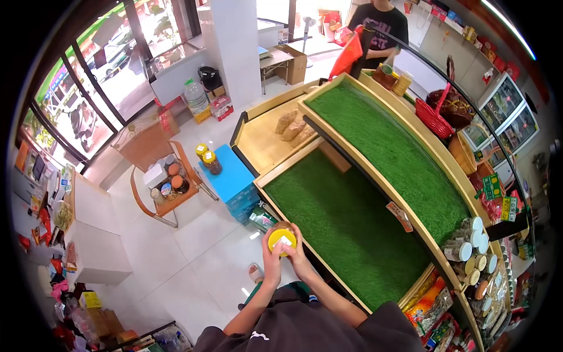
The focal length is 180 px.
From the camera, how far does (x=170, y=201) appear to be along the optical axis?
1171 mm

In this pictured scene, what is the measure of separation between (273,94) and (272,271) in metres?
2.541

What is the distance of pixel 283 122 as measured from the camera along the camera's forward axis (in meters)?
1.159

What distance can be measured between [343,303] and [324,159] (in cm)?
84.9

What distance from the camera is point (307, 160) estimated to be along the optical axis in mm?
1103

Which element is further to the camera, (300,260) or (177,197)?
(177,197)

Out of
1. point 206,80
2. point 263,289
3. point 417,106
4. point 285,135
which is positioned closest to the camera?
point 263,289

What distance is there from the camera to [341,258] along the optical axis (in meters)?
0.914

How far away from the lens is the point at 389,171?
658 mm

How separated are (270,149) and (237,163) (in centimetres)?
26.9

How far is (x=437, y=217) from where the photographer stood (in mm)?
580

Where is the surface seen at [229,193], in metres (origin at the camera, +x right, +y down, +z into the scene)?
(-0.337, 0.052, 1.024)

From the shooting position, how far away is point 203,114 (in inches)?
79.29

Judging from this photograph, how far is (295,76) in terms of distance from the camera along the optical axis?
2.426 m

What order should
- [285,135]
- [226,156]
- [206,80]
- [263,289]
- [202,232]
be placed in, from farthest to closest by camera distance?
1. [206,80]
2. [202,232]
3. [285,135]
4. [226,156]
5. [263,289]

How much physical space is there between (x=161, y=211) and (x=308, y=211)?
1.109 metres

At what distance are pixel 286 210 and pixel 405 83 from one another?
3.507 feet

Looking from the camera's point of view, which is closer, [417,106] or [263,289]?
[263,289]

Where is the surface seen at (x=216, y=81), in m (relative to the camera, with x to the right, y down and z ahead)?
(-0.863, -1.245, 1.804)

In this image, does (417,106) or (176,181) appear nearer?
(417,106)

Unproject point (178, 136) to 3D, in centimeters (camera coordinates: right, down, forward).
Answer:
(-132.4, -58.7, 185.0)

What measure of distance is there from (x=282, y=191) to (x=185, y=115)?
2006 mm

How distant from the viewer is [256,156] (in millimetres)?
1180
